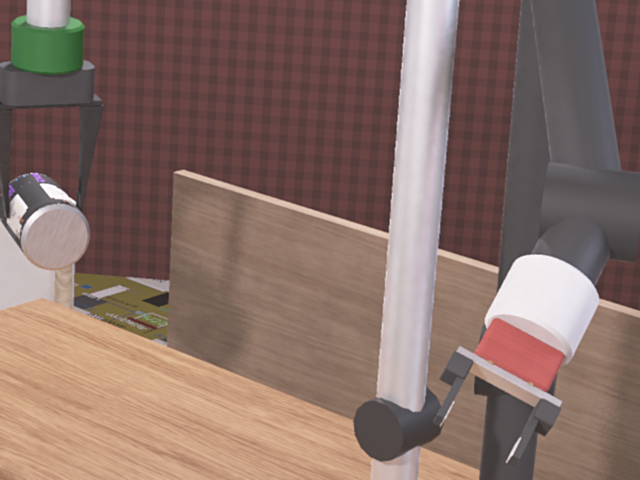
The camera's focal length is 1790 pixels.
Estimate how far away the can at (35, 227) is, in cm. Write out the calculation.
Physical span ≈ 7.2 cm
Edge pixels: (16, 243), (70, 200)
Span in the image = √((70 − 16)² + (243 − 200)²) = 69 px
Distance = focal length × physical span ÷ span in the image = 1790 × 7.2 ÷ 69 = 186.8 cm
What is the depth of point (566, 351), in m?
1.34
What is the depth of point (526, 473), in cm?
177.5
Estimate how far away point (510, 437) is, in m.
1.76
